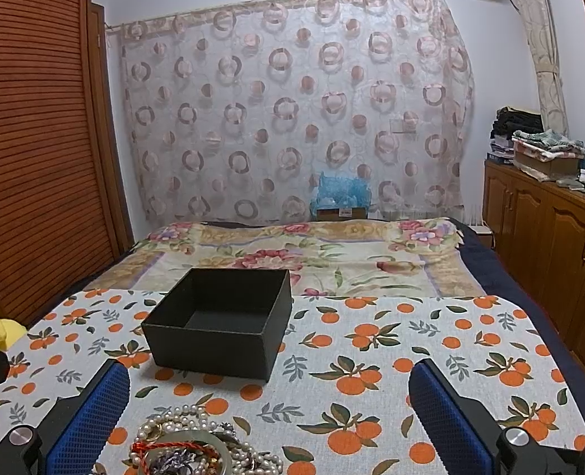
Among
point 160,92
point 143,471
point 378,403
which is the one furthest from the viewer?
point 160,92

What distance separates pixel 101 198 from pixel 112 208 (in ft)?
0.300

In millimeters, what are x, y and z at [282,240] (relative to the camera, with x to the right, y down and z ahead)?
(-43, 12, 1457)

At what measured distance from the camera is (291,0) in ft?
5.988

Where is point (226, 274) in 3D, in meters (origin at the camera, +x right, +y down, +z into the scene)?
(-0.081, 0.046, 0.417)

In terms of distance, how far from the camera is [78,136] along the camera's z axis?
3.756 feet

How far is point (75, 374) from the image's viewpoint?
316mm

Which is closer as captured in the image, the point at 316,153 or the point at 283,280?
the point at 283,280

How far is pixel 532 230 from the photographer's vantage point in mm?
1482

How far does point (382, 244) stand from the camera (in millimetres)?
1354

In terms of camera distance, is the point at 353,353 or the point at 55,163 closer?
the point at 353,353

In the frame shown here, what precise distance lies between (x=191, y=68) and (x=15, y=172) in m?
1.511

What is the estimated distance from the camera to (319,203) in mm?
2182

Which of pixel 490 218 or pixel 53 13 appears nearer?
pixel 53 13

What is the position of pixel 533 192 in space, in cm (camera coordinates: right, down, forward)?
(124.9, -26.2, 146.1)

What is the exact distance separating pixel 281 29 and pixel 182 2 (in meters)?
0.729

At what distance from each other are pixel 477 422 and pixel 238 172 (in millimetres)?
2247

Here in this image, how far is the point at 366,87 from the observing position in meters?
1.984

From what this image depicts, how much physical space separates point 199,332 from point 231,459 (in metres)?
0.120

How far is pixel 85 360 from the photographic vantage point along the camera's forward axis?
0.341 metres

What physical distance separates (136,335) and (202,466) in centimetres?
23.1

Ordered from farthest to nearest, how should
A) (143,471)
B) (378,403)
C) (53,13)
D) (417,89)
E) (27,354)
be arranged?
(417,89), (53,13), (27,354), (378,403), (143,471)

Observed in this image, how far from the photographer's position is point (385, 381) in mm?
295
